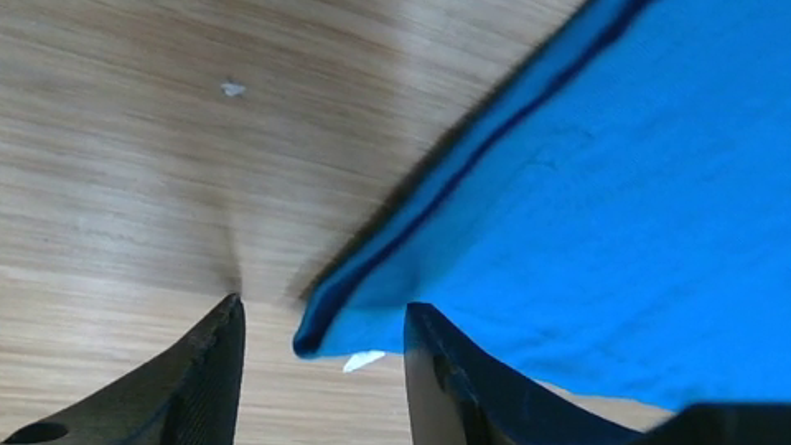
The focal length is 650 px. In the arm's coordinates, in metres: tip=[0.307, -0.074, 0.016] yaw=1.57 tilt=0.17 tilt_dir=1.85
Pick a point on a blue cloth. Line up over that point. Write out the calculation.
Blue cloth: at (643, 226)
Spot straight below the gripper: (325, 298)
Gap right in the image ≈ 0.077 m
Gap up in the image ≈ 0.011 m
Image right, in the arm's axes = (cos(yaw), sin(yaw)) = (cos(1.57), sin(1.57)) = (0.001, 1.000)
Image up, in the arm's axes = (-sin(yaw), cos(yaw)) = (-1.000, 0.001)
Move = gap right × image right + gap up × image up = 0.077 × (0.001, 1.000) + 0.011 × (-1.000, 0.001) = (-0.011, 0.077) m
Target = tip + move = (0.307, -0.074) + (-0.011, 0.077) = (0.296, 0.003) m
Distance to move = √((-0.011)² + 0.077²) = 0.078 m
Lined up before the move (within 0.02 m)? 0.078 ≥ 0.02, so no
